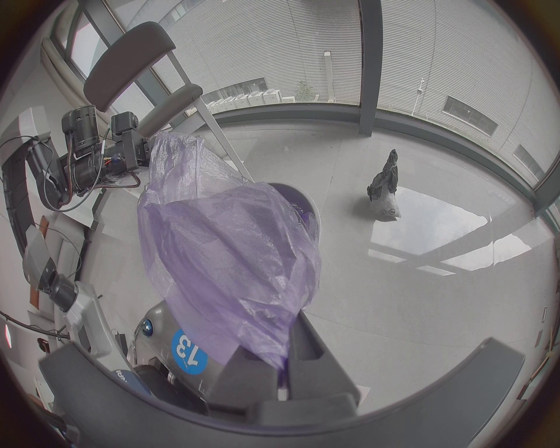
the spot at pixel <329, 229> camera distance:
0.496 m
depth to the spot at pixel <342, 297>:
0.408 m
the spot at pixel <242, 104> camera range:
0.845 m
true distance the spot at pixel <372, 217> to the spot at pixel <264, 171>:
0.484 m
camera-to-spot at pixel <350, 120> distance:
0.641 m
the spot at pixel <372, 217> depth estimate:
0.466 m
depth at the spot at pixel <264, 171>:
0.671 m
